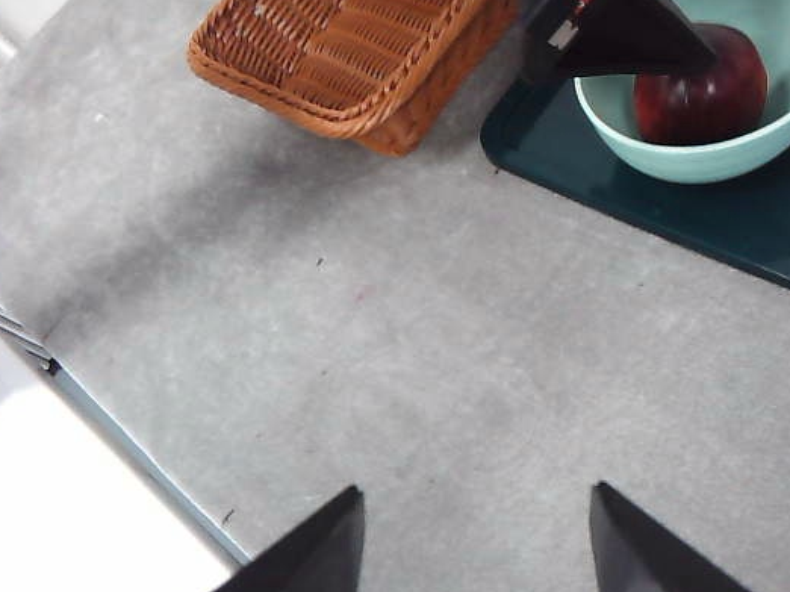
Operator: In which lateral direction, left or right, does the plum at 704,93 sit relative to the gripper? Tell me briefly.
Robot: The plum at 704,93 is positioned to the gripper's right.
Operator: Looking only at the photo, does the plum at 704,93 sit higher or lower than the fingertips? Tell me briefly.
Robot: In the photo, the plum at 704,93 appears higher than the fingertips.
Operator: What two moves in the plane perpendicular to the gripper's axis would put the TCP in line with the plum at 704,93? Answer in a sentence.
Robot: It's 10.4 centimeters right and 6.5 centimeters up in the gripper's frame.
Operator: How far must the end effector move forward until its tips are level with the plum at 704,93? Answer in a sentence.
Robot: Projected onto the approach axis, the distance from the fingertips to the plum at 704,93 comes to 22.6 centimeters.
